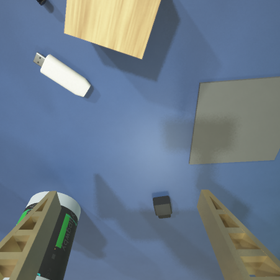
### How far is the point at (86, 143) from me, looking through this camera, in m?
I'd estimate 0.173 metres.

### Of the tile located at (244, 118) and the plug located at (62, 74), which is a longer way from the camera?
The tile is farther.

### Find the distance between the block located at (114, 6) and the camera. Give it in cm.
Looks like 8.3 centimetres.

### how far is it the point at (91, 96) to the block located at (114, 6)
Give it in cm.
Roughly 7.5 centimetres.

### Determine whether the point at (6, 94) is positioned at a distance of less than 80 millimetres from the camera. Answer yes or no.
no

